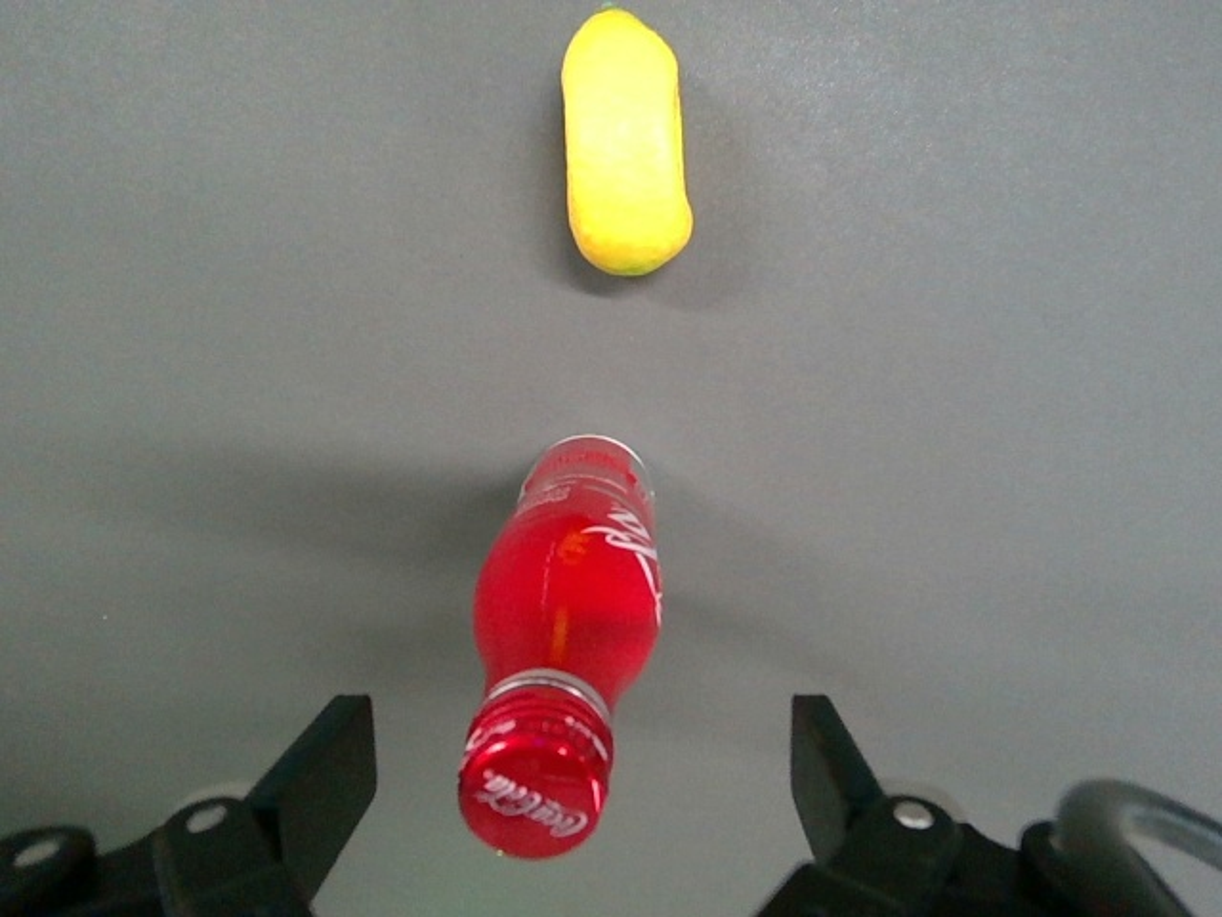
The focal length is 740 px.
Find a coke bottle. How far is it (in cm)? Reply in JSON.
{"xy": [569, 581], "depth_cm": 15.7}
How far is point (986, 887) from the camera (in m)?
0.090
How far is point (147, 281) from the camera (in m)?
0.280
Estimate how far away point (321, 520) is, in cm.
30.4
